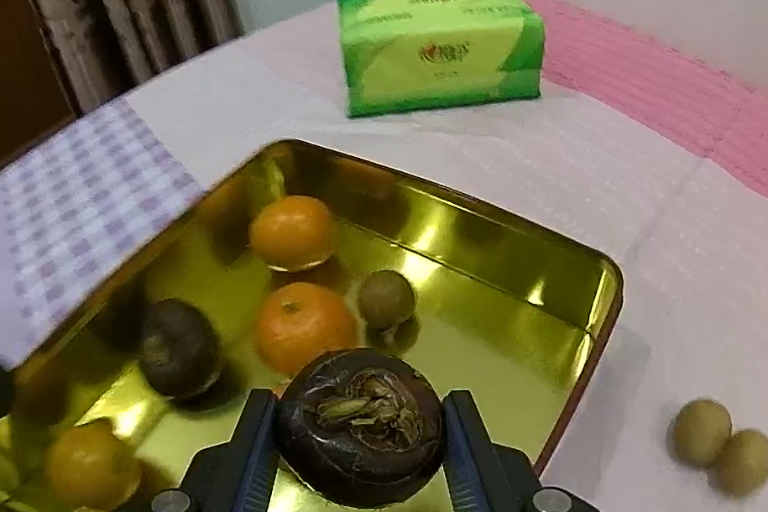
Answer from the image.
width check, the dark fruit at <360, 435> vs 2.3 centimeters: is it wider
yes
Which sits further from the lens, the tangerine at <304, 321> or the green tissue box at <444, 44>?
The green tissue box.
